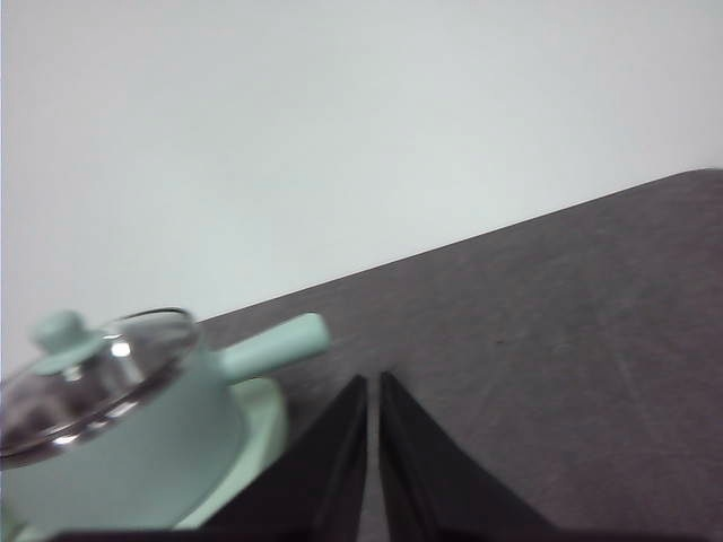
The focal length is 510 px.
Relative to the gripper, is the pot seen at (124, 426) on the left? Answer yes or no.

yes

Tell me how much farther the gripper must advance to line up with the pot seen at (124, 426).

138 mm

